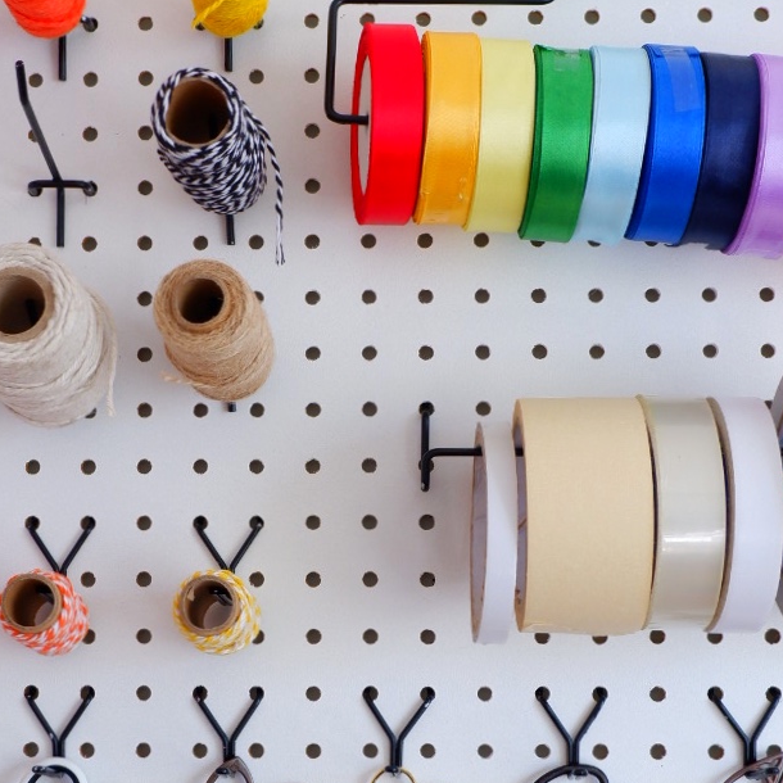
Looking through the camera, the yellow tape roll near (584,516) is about 64.8 cm away.
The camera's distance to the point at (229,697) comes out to 74.5 cm.
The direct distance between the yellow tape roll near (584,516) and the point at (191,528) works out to 19.6 cm.
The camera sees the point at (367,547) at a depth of 74.5 cm.
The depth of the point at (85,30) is 76.8 cm.
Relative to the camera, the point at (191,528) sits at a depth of 74.9 cm.
